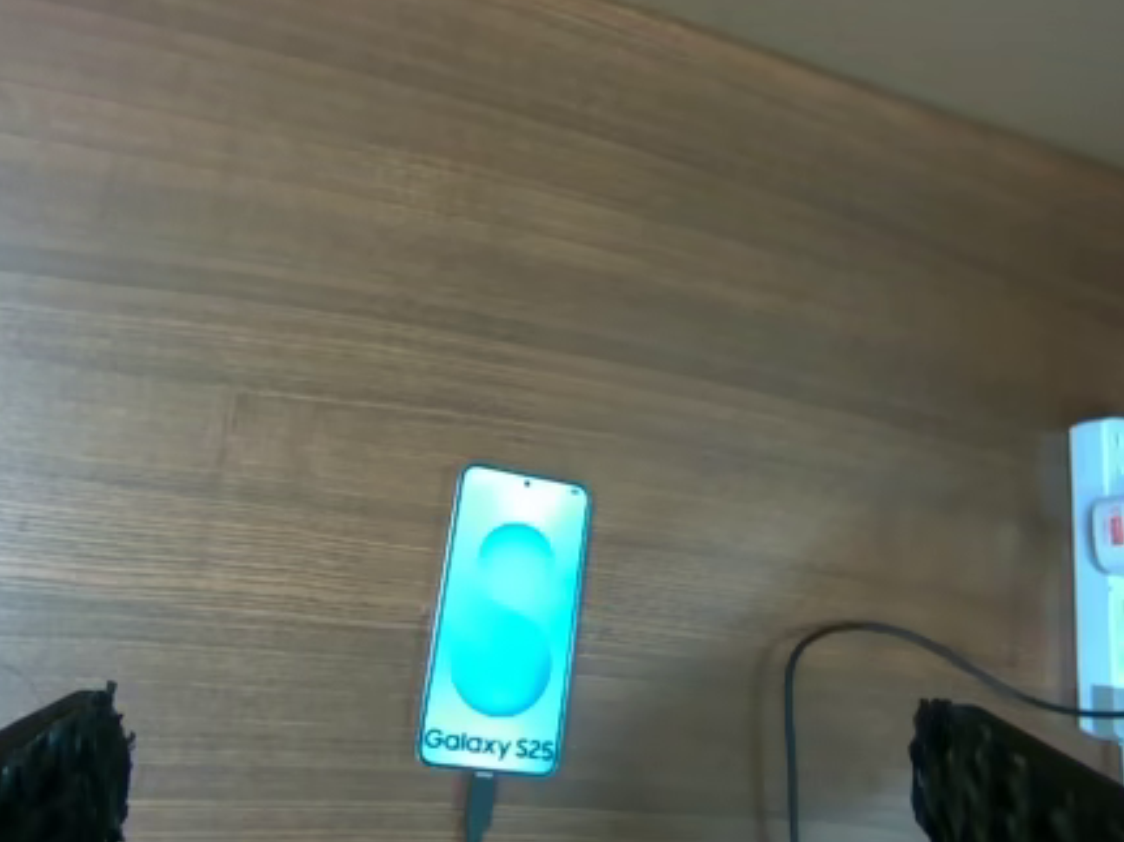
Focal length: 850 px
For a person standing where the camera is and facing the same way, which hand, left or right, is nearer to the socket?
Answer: Right.
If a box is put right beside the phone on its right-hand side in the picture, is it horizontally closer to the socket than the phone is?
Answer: Yes.
